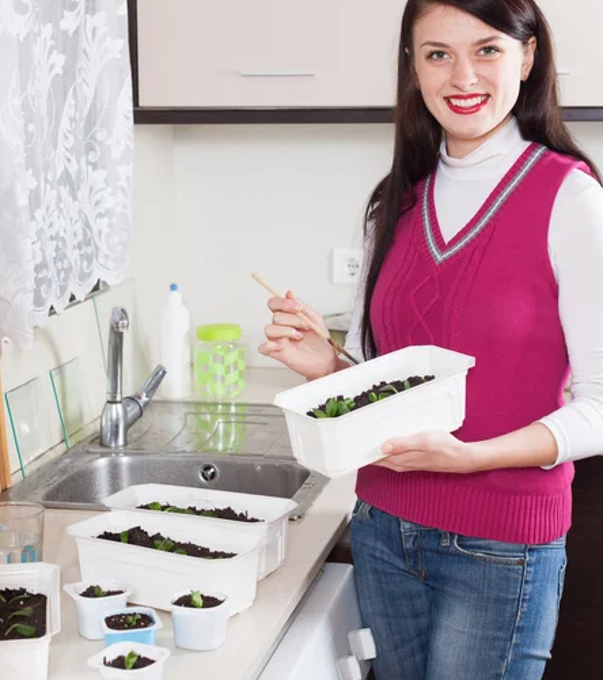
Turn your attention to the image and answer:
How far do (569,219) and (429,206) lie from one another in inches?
9.6

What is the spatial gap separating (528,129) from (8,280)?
32.0 inches

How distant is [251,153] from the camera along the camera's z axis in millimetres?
2836

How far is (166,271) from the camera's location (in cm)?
284

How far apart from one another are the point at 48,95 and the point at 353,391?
763 millimetres

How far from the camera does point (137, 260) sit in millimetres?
2652

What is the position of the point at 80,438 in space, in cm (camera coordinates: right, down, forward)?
(-43, 19, 231)

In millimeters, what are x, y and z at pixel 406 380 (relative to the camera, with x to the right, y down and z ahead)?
(139, 53, 1565)

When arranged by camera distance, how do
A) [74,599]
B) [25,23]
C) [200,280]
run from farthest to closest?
[200,280]
[25,23]
[74,599]

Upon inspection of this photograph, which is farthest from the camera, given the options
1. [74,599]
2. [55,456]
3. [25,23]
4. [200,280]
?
[200,280]

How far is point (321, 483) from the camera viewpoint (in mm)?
2056

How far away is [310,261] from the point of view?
286 centimetres

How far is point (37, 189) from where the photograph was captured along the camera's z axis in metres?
1.93

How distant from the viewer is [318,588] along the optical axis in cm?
174

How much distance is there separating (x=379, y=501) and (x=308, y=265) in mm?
1268

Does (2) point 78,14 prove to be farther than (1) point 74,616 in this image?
Yes

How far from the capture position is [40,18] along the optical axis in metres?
1.92

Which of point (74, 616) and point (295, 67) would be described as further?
point (295, 67)

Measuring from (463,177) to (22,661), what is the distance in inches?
34.7

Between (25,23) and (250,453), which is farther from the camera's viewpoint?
(250,453)

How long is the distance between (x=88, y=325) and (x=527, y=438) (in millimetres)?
1155

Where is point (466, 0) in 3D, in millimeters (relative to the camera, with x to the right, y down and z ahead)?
(220, -452, 1572)

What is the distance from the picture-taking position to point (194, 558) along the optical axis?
4.83 ft
